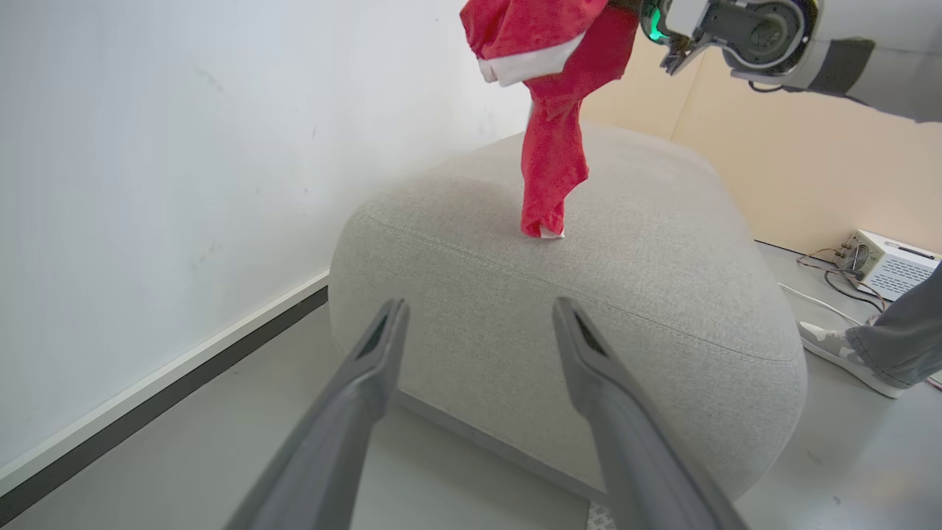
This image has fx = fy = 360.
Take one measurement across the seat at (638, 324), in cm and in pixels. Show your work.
Physical size ≈ 51.3 cm
Endpoints: (374, 195), (804, 405)
Size in pixels = √((804 - 374)² + (405 - 195)²) = 479 px
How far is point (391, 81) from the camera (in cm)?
72.6
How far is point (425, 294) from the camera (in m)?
0.398
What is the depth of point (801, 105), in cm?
116.4
